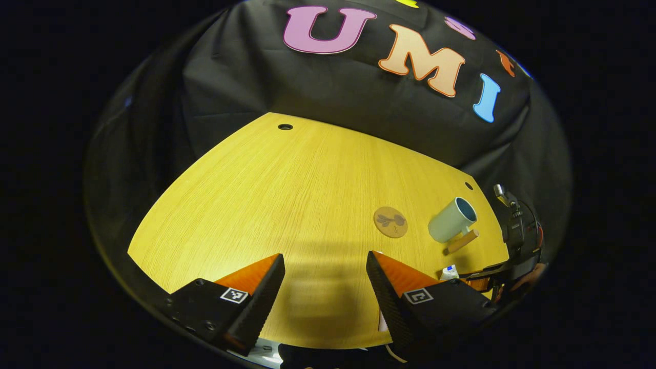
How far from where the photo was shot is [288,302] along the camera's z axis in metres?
0.175

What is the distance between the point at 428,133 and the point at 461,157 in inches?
11.18

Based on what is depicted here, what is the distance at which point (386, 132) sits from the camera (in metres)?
0.661

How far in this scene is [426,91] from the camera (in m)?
0.465

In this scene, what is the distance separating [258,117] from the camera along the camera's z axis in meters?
0.635

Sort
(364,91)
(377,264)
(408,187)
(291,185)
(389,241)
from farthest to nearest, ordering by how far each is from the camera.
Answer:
(364,91)
(408,187)
(291,185)
(389,241)
(377,264)

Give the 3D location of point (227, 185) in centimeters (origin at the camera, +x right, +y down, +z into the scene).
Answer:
(-21.3, -1.0, 30.1)

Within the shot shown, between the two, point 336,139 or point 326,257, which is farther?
point 336,139

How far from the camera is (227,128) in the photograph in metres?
0.614

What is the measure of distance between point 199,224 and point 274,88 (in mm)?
644

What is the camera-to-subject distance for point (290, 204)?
0.309 m

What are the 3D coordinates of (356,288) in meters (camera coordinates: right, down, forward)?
(0.046, 0.178, 0.212)

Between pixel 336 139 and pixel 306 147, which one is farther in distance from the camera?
pixel 336 139

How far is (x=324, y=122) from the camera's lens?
666 mm

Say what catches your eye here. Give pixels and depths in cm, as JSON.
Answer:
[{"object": "desktop", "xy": [266, 205], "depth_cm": 29.3}, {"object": "cup", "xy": [454, 219], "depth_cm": 25.8}, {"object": "coaster", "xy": [390, 222], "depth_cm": 32.8}]

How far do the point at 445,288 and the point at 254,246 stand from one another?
252 mm

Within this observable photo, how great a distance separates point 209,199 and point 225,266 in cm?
15.7

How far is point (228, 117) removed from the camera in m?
0.570
